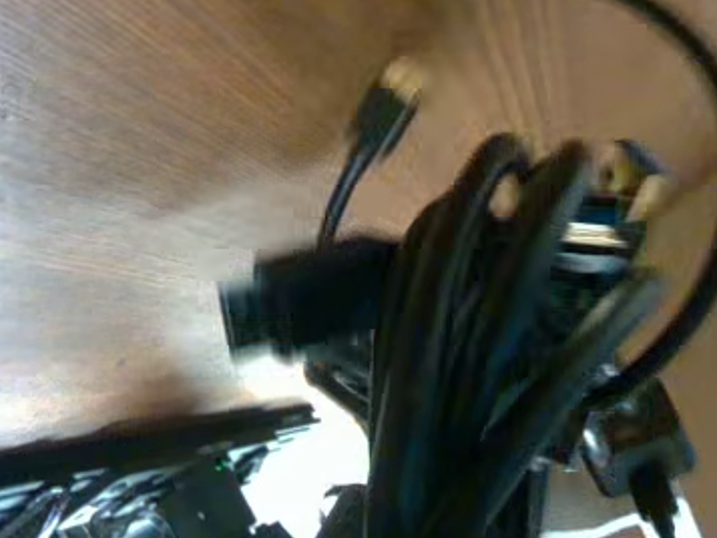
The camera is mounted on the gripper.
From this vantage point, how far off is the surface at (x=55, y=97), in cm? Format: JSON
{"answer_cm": 18.3}

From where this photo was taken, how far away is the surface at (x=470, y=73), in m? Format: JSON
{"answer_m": 0.284}

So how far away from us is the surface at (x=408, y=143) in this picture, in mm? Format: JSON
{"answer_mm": 307}

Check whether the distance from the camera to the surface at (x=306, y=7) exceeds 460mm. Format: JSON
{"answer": false}

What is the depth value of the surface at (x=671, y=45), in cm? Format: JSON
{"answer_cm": 38.0}

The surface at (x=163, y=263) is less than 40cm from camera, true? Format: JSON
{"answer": true}

